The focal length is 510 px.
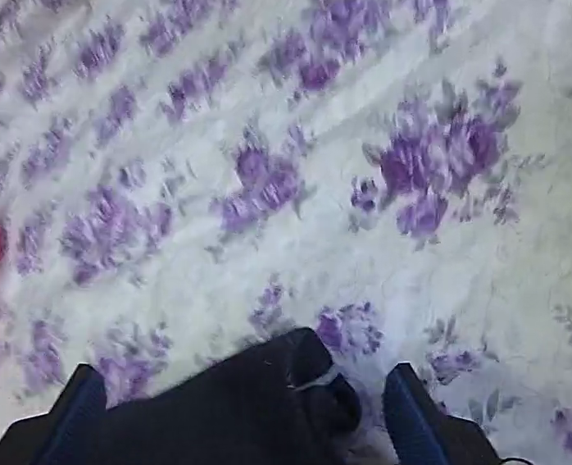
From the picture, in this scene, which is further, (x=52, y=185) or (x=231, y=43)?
(x=52, y=185)

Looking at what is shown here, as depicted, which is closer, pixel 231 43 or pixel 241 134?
pixel 241 134

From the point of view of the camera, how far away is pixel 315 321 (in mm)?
164

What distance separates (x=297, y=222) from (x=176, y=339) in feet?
0.229

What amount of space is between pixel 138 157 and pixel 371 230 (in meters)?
0.162

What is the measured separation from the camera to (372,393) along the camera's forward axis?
0.460 ft

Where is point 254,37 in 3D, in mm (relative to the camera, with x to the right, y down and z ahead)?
(-16, -104, 254)

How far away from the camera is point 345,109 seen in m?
0.192

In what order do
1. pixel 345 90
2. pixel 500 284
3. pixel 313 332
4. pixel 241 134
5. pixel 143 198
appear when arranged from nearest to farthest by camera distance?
pixel 500 284, pixel 313 332, pixel 345 90, pixel 241 134, pixel 143 198

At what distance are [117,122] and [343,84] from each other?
0.171 m

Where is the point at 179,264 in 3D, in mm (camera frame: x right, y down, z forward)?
(-47, 14, 217)

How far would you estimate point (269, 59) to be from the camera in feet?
0.781

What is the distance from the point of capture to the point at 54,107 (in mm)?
394

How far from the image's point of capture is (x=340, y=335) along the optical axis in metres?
0.155

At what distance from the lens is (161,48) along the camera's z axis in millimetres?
316

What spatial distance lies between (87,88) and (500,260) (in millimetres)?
341

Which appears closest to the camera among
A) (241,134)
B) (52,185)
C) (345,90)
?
(345,90)

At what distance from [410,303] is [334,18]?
0.142 metres

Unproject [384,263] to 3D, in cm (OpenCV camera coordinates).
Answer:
(3.1, 1.0, 15.5)

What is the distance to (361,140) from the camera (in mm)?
181

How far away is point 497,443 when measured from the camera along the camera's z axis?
0.112 m

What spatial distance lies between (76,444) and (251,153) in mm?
150
